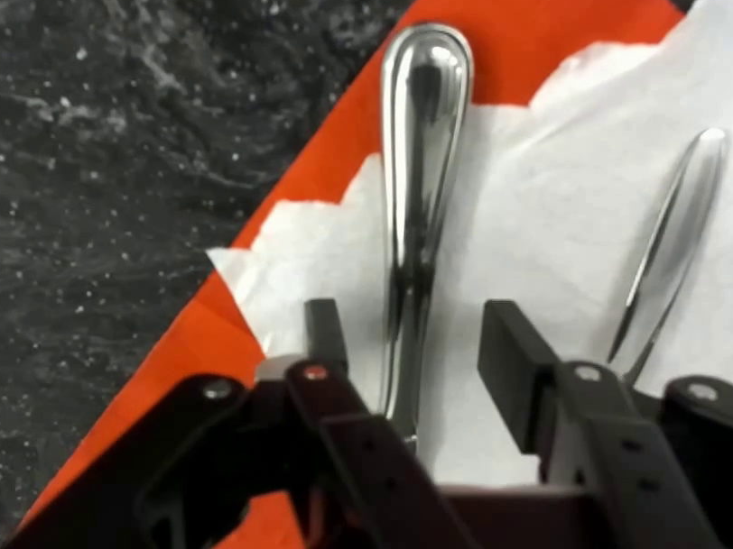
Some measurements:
How far is the point at [398, 383] from me, looking through this camera?
Answer:
7.2 in.
quick check: the point at [675, 350] or the point at [485, 10] closer to cam?
Answer:
The point at [485, 10].
Depth estimate for the point at [586, 468], please.
Answer:
4.0 in.
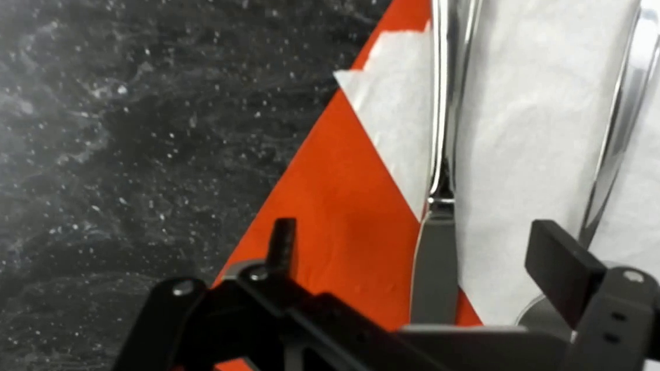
How far is the point at [484, 101] from me, looking through this camera?
Answer:
6.4 in.
Depth estimate for the point at [409, 78], please.
Answer:
6.3 in.
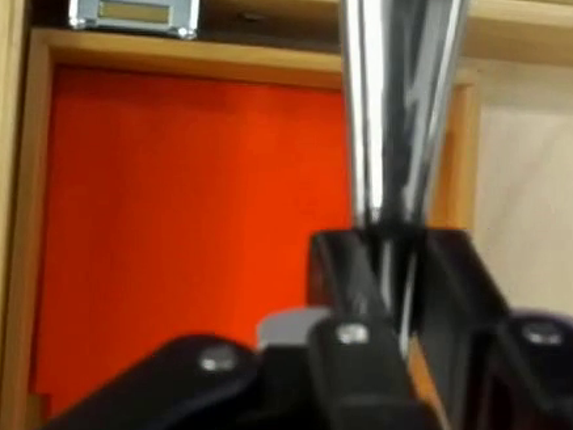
How far is the point at [168, 359] from me, looking through this camera?
Answer:
4.7 in.
Depth estimate for the point at [403, 5], please.
Answer:
6.3 in.
